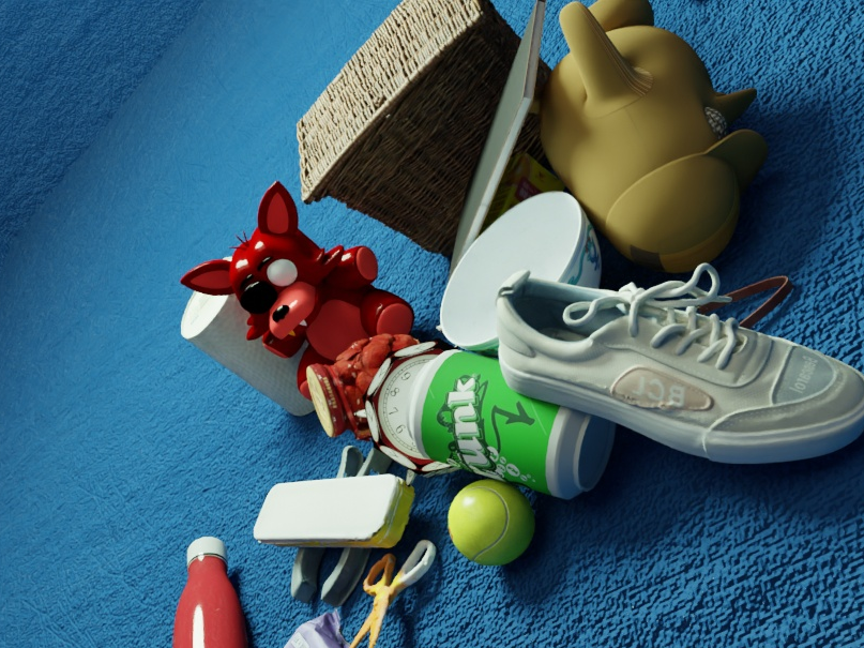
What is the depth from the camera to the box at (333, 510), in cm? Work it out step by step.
Edge pixels: (259, 511), (410, 510)
Actual size parallel to the image plane ≈ 13.9 cm
Apparent size = √((410 - 259)² + (511 - 510)²) = 151 px
Focal length ≈ 980 px
Distance = focal length × actual size / apparent size = 980 × 13.9 / 151 = 90.2 cm
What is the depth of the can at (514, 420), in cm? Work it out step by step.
Edge pixels: (423, 395), (608, 458)
Actual size parallel to the image plane ≈ 14.5 cm
Apparent size = √((608 - 423)² + (458 - 395)²) = 195 px
Distance = focal length × actual size / apparent size = 980 × 14.5 / 195 = 72.9 cm
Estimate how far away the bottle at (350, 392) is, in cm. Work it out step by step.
Edge pixels: (417, 339), (328, 435)
Actual size parallel to the image plane ≈ 12.1 cm
Apparent size = √((417 - 328)² + (435 - 339)²) = 131 px
Distance = focal length × actual size / apparent size = 980 × 12.1 / 131 = 90.5 cm
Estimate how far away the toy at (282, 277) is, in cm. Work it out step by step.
Edge pixels: (264, 194), (410, 332)
Actual size parallel to the image plane ≈ 20.4 cm
Apparent size = √((410 - 264)² + (332 - 194)²) = 201 px
Distance = focal length × actual size / apparent size = 980 × 20.4 / 201 = 99.5 cm
